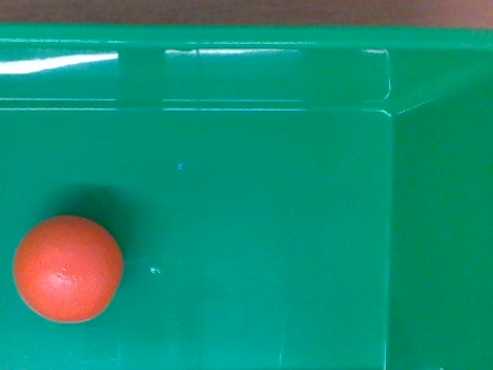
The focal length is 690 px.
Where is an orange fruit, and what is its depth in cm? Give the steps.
Location: (68, 269)
Edges: (19, 244), (115, 292)
Size in the image = sqrt((115 - 19)^2 + (292 - 244)^2) = 107 px
True size ≈ 7.0 cm
Depth = focal length * true size / size in the image = 690 * 7.0 / 107 = 45.1 cm
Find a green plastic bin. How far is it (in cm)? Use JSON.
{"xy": [442, 232], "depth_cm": 44.4}
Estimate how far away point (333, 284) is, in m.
0.51
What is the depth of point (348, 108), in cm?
49.8
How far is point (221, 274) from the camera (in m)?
0.51
